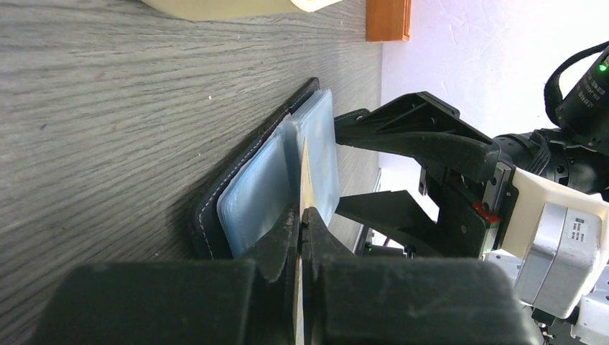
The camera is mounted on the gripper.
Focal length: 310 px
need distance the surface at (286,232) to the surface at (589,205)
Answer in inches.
6 inches
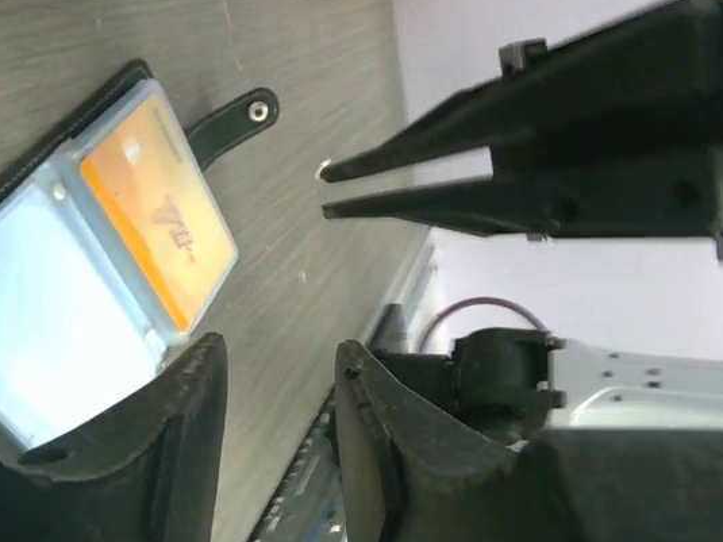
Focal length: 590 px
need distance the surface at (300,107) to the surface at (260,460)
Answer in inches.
9 inches
